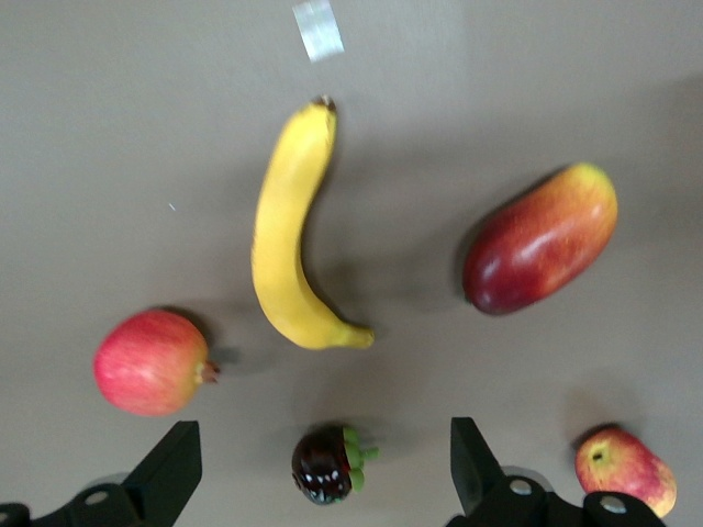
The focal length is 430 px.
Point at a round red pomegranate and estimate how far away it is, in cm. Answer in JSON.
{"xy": [149, 360], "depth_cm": 29.5}
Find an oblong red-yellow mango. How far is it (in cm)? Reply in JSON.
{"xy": [538, 235], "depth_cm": 27.1}
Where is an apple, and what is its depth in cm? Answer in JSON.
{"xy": [626, 471], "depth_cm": 34.6}
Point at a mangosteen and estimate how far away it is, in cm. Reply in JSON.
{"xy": [326, 464], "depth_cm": 35.3}
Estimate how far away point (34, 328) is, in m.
0.356
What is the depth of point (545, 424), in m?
0.394
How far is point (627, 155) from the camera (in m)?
0.301
